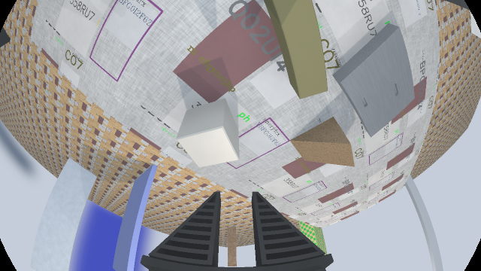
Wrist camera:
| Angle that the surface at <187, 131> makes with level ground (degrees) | 89 |
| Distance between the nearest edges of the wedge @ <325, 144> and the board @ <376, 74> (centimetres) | 3.2 |
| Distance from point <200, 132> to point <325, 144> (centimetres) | 15.3 |
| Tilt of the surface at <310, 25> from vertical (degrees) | 90 |
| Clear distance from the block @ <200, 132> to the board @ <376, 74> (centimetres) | 12.7 |
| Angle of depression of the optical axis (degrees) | 46 |
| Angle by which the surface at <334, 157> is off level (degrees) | 36 |
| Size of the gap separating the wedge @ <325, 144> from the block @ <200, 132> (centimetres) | 7.7 |
